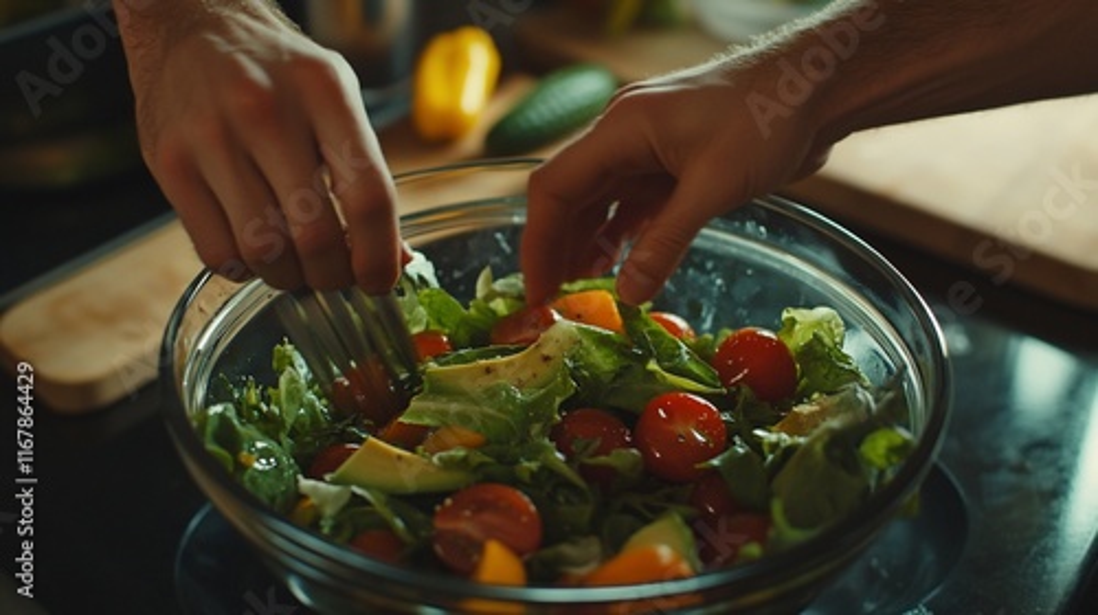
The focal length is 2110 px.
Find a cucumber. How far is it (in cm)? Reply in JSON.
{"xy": [552, 108], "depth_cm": 117.8}
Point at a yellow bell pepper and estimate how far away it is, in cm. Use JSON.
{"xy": [453, 82], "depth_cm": 121.0}
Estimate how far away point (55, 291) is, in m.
1.041
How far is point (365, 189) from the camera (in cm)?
75.1
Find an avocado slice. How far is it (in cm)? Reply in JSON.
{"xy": [501, 389], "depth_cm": 80.3}
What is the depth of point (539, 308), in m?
0.864
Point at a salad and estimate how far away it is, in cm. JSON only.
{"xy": [569, 435], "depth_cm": 79.7}
